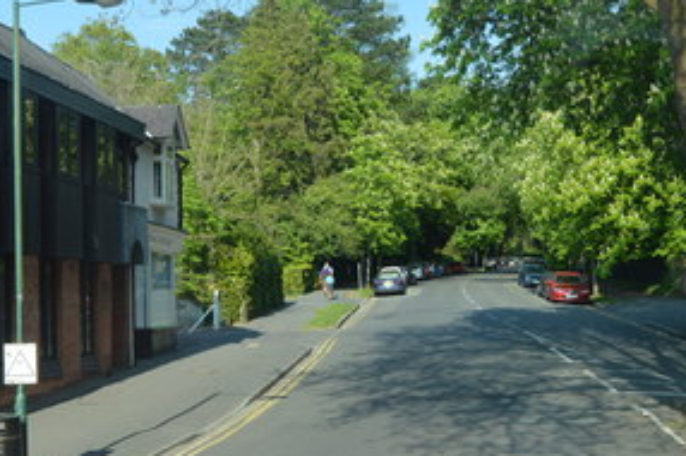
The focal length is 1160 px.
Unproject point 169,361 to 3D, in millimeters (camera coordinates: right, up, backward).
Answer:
(-4818, -3691, -31904)

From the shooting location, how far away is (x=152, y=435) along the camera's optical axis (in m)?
18.9

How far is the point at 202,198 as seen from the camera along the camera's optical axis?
49745mm

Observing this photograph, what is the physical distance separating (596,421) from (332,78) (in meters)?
58.0

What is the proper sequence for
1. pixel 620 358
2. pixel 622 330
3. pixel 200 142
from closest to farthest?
pixel 620 358 < pixel 622 330 < pixel 200 142

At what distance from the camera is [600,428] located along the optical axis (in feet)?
60.2

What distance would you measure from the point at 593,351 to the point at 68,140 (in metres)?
15.8

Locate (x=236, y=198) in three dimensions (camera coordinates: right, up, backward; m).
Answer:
(-5.14, 1.42, -55.95)

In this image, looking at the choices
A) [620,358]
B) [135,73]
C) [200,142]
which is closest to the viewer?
[620,358]

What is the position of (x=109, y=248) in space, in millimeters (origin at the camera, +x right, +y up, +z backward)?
(-5767, -508, -28502)

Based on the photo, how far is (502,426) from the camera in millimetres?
18511

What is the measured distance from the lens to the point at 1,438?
13.7m

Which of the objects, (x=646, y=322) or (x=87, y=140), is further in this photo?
(x=646, y=322)

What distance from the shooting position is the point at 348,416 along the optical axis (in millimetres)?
20249

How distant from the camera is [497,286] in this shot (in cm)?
7422

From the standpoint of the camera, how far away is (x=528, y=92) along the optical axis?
24.7m

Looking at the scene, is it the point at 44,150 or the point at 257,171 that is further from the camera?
the point at 257,171

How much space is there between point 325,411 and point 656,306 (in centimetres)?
3643

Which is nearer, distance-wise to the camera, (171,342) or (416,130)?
(171,342)

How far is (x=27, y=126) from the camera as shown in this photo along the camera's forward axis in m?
23.5

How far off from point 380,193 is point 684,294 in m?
21.6

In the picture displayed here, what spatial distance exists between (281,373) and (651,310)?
27546mm

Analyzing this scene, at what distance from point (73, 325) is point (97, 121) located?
486 cm
